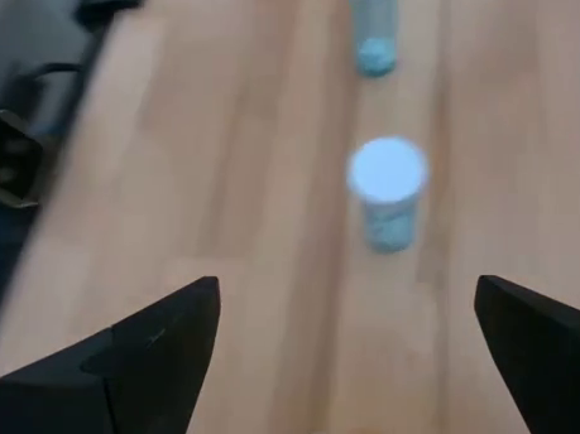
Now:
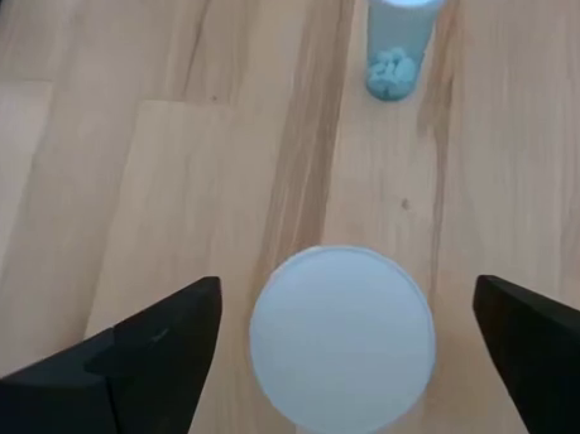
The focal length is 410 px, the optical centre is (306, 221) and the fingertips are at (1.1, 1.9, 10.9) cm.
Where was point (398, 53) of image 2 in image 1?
[394, 212]
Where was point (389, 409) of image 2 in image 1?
out of view
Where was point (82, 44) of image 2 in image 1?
[120, 208]
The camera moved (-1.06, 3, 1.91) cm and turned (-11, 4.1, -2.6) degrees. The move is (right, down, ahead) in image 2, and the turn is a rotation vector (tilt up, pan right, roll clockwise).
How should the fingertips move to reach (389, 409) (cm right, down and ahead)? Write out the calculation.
Match in image 1: out of view, so can't triangulate
Depth ≈ 9.3 cm
Right of the camera = (x - centre x) * depth / focal length = (389 - 306) * 9.3 / 410 = 1.9 cm
Down from the camera = (y - centre y) * depth / focal length = (409 - 221) * 9.3 / 410 = 4.3 cm
Offset = (right, down, depth) - fingertips = (1.9, 4.3, 9.3) - (1.1, 1.9, 10.9) = (0.8, 2.4, -1.6) cm
Between the fingers? maybe
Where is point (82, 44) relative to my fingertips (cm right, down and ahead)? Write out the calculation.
Match in image 1: (120, 208)
Lens distortion: small
With the camera's turn undone = (120, 208) rotated by (11, -4.1, 2.6) degrees = (80, 116)
Parallax in y = 116 - 44 = 72 px
Pixels from centre = 116 - 221 = -105 px
Depth = (focal length * move down - pixels from centre * move ahead) / parallax = (410 * 3 - (-105) * 1.91) / 72 = (1230 - (-200.55)) / 72 = 1430.55 / 72 = 19.9 cm
Right of the camera ≈ -11.0 cm
Down from the camera ≈ -8.7 cm
Offset = (right, down, depth) - fingertips = (-11.0, -8.7, 19.9) - (1.1, 1.9, 10.9) = (-12.1, -10.6, 9.0) cm
Between the fingers? no
